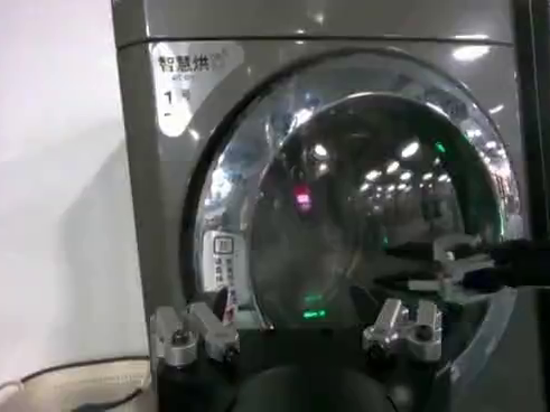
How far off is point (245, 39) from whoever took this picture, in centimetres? 52.2
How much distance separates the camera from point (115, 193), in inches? 45.7
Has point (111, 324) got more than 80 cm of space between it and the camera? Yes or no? yes
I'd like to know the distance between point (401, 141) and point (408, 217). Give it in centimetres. 12.6
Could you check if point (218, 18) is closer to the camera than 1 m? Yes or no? yes
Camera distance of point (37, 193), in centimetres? 109.3
